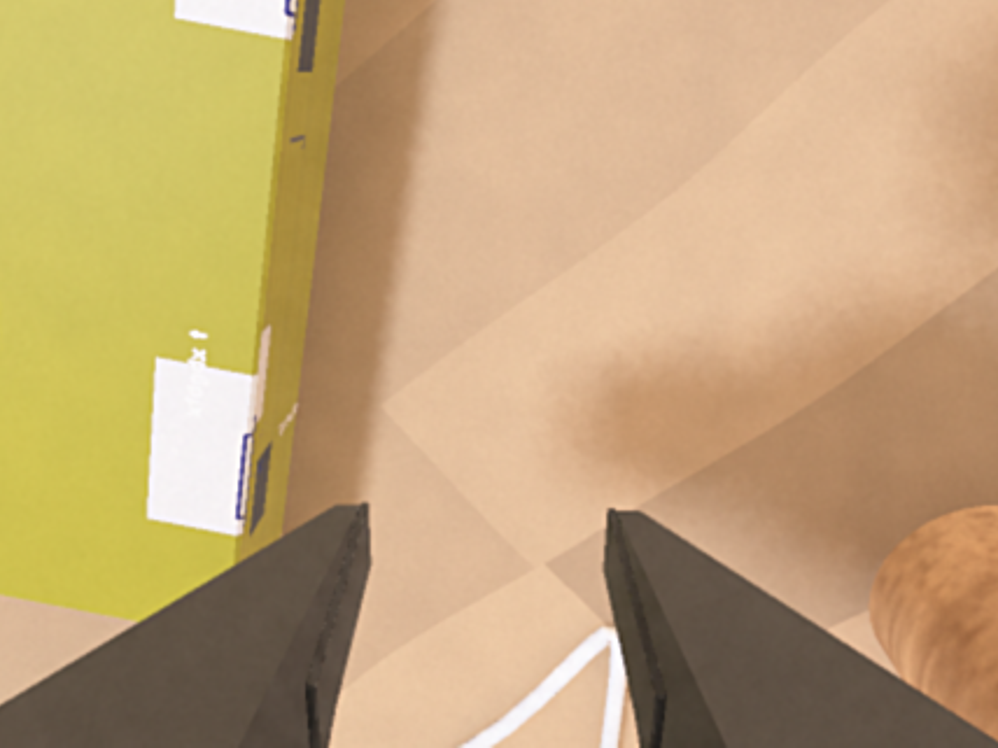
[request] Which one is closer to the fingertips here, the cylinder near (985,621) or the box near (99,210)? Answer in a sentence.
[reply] Of the cylinder near (985,621) and the box near (99,210), the manipulator's fingertips sit nearer to the box.
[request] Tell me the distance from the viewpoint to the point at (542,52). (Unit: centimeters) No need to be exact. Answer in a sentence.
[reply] Looking through the camera, the point at (542,52) is about 14 centimeters away.
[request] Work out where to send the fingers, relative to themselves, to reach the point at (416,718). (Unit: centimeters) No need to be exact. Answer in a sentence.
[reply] To bring the fingertips to the point at (416,718), the gripper must move 2 centimeters left, 10 centimeters down and 7 centimeters forward.
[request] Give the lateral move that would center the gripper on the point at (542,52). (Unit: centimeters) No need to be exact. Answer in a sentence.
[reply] I need to move sideways to line up with the point at (542,52), and the move is 1 centimeter right.
